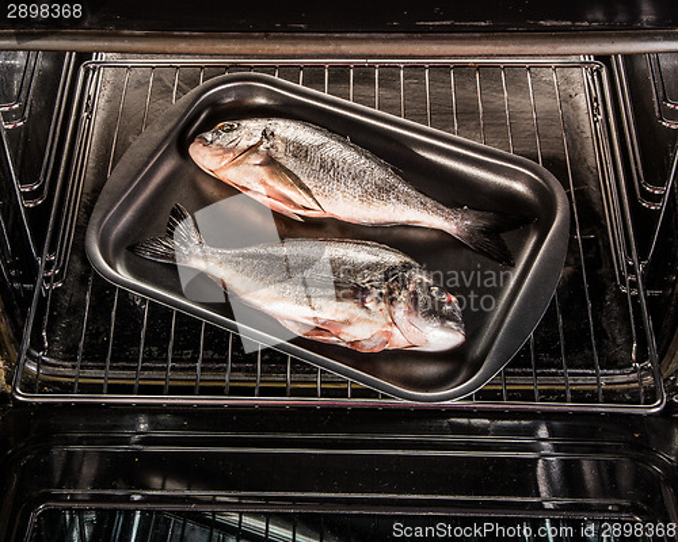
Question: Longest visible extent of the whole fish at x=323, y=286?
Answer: The actual length of the whole fish at x=323, y=286 is close to 24.1 cm.

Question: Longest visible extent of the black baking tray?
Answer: The actual length of the black baking tray is close to 34.4 cm.

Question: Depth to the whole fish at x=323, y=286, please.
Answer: The whole fish at x=323, y=286 appears at a camera distance of 83.0 cm.

